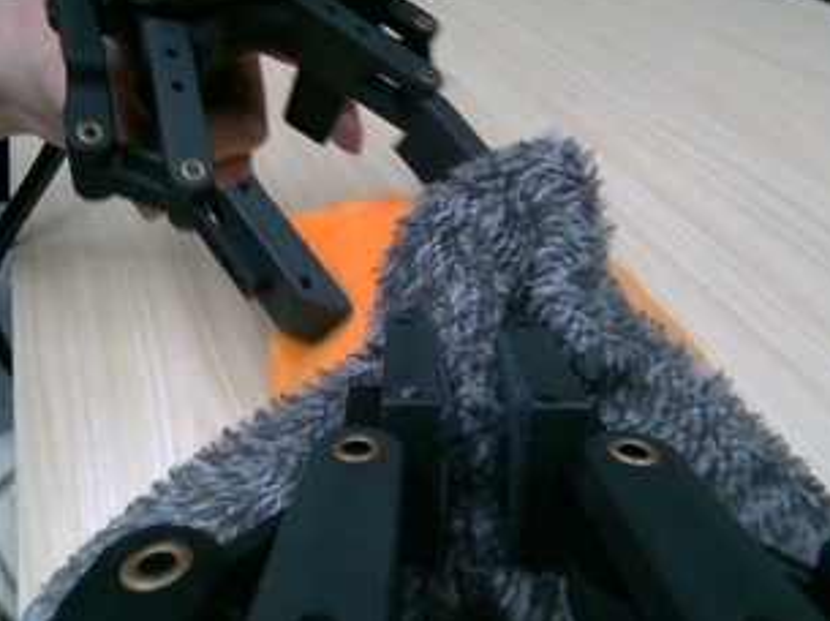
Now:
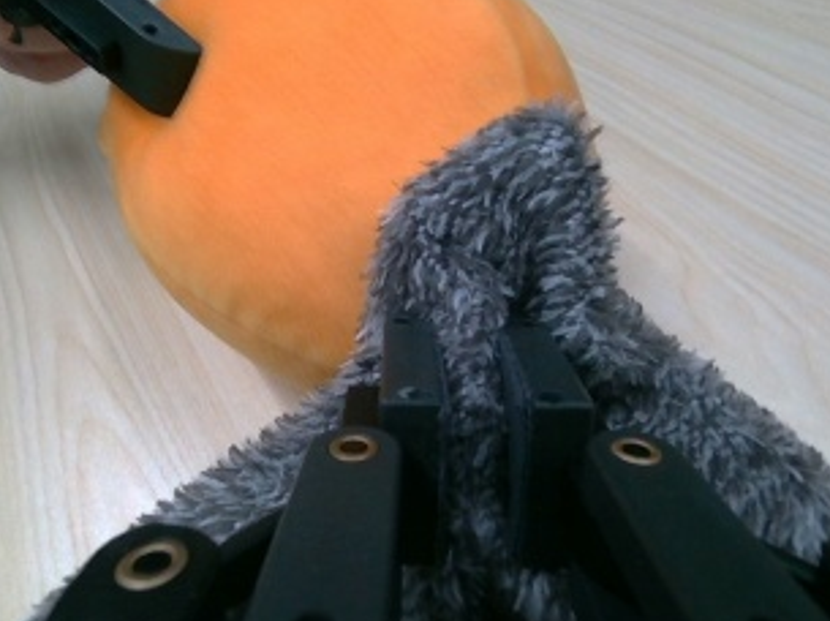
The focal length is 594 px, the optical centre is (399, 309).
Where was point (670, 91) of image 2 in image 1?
[761, 258]
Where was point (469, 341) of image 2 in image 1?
moved
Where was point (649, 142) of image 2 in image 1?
[739, 310]
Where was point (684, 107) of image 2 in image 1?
[774, 277]
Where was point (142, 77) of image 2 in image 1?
moved
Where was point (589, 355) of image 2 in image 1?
moved
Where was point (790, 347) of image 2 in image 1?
out of view
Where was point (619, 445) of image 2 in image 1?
on the gripper
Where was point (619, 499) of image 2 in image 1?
on the gripper
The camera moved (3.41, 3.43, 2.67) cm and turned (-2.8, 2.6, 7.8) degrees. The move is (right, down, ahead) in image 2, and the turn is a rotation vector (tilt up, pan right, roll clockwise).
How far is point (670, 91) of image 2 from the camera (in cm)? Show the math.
In image 1: (761, 258)
Lens distortion: small
Without the rotation = (761, 258) rotated by (2.8, -2.6, -7.8) degrees = (716, 184)
Parallax in y = 184 - 91 = 93 px
Pixels from centre = 184 - 309 = -125 px
Depth = (focal length * move down - pixels from centre * move ahead) / parallax = (594 * 3.43 - (-125) * 2.67) / 93 = (2037.42 - (-333.75)) / 93 = 2371.17 / 93 = 25.5 cm
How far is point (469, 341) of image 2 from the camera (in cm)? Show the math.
In image 1: it moved, so can't triangulate
Depth by eye ≈ 8.9 cm
